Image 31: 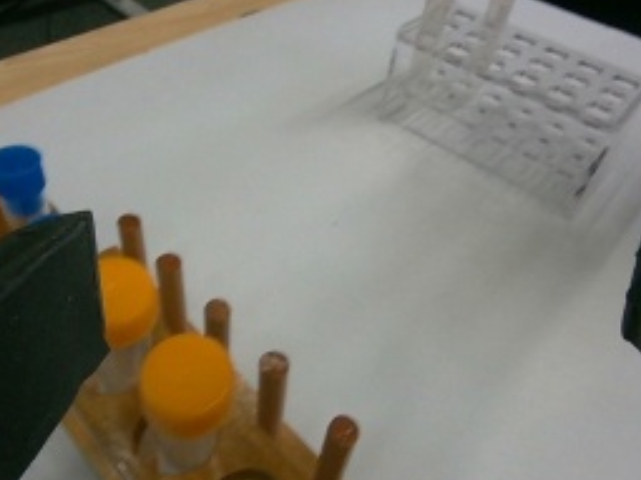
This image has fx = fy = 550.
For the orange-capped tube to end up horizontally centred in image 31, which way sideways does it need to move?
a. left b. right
b. right
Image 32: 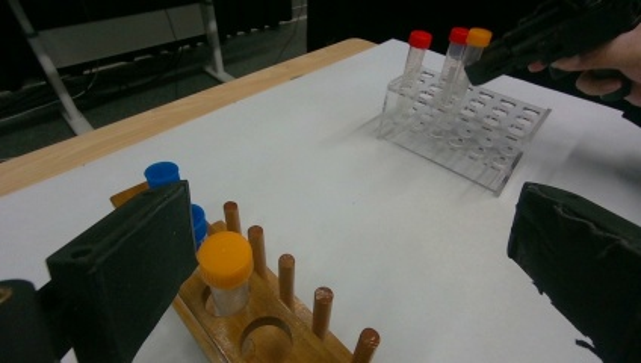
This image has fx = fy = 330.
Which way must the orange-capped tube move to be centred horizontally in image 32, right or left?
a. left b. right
b. right
